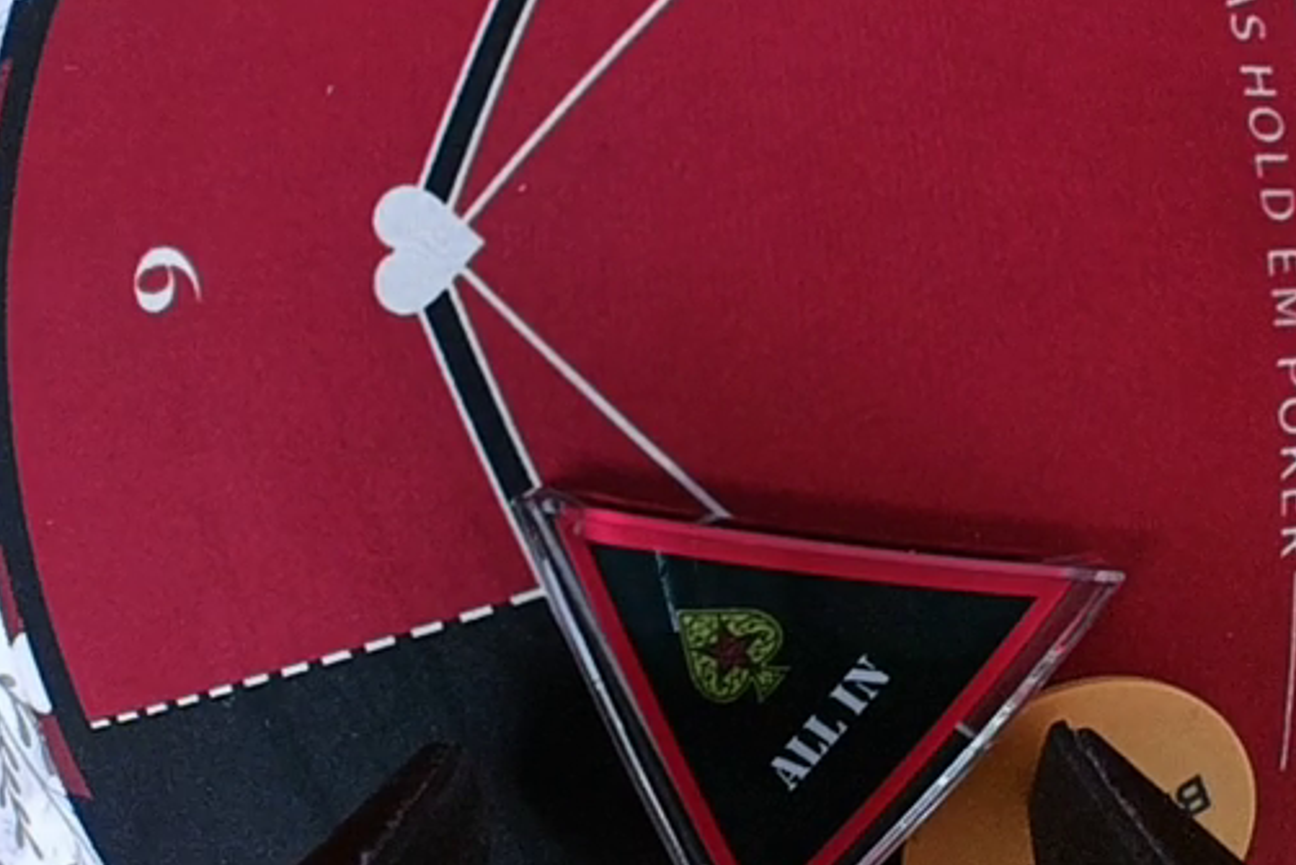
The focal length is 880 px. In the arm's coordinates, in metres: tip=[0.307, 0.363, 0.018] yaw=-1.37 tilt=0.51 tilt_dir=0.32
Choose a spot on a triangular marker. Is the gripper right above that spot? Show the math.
Triangular marker: pixel (796, 690)
Spot straight below the gripper: (760, 771)
Error right in the picture ~ 0.004 m
Error up in the picture ~ 0.011 m
Picture right, in the arm's axes = (cos(yaw), sin(yaw)) = (cos(-1.37), sin(-1.37)) = (0.199, -0.980)
Picture up, in the arm's axes = (-sin(yaw), cos(yaw)) = (0.980, 0.199)
Move = error right * picture right + error up * picture up = 0.004 * (0.199, -0.980) + 0.011 * (0.980, 0.199) = (0.012, -0.002) m
Target = tip + move = (0.307, 0.363) + (0.012, -0.002) = (0.319, 0.361) m
Distance to move = sqrt(0.012**2 + (-0.002)**2) = 0.012 m
Lined up (within 0.02 m)? 0.012 < 0.02, so yes
